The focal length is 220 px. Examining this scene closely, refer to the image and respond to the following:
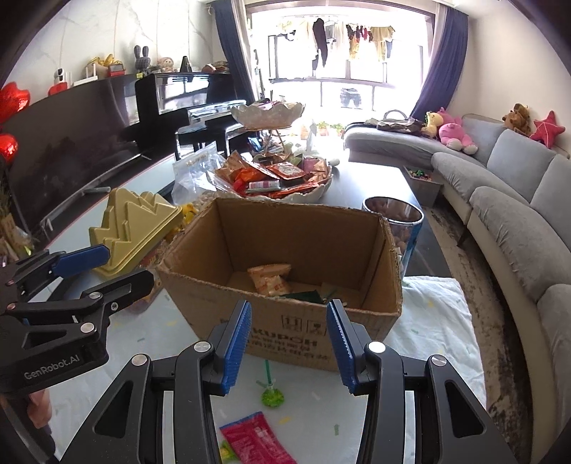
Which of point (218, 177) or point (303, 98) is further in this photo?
point (303, 98)

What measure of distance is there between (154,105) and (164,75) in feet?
0.919

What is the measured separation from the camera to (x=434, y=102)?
1.681m

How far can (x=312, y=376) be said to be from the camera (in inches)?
9.58

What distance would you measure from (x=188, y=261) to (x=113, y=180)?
1.416 m

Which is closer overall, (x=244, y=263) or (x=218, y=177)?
(x=244, y=263)

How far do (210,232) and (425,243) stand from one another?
18.28 inches

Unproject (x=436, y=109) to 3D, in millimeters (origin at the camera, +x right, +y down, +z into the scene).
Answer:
(1695, -1566, 1720)

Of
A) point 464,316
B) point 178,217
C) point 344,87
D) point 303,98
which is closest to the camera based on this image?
point 464,316

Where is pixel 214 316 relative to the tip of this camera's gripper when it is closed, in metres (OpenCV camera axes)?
(-0.079, 0.037, 0.083)

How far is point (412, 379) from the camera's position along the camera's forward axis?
2.37 inches

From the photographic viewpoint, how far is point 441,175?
1.217 m

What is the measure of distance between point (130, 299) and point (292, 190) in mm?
371

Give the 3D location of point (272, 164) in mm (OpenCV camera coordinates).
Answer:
(-42, -216, 553)

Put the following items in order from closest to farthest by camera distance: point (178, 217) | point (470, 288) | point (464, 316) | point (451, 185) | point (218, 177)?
1. point (464, 316)
2. point (178, 217)
3. point (218, 177)
4. point (470, 288)
5. point (451, 185)

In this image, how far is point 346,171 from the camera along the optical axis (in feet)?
2.663

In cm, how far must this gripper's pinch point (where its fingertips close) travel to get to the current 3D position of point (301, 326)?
5.8

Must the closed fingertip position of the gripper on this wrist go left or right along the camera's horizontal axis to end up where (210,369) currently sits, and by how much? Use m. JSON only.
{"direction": "left", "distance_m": 0.030}

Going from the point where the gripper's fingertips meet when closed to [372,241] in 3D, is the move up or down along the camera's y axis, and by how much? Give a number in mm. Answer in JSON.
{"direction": "up", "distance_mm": 43}

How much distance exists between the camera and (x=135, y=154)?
1357 mm

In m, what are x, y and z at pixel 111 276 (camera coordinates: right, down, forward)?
(-0.267, 0.046, 0.251)

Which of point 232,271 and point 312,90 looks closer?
point 232,271

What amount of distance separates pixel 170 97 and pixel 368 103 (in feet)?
10.906

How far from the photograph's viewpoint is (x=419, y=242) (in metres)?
0.457

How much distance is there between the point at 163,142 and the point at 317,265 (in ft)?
5.605

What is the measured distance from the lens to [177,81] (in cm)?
131.6

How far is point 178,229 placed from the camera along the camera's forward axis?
391mm
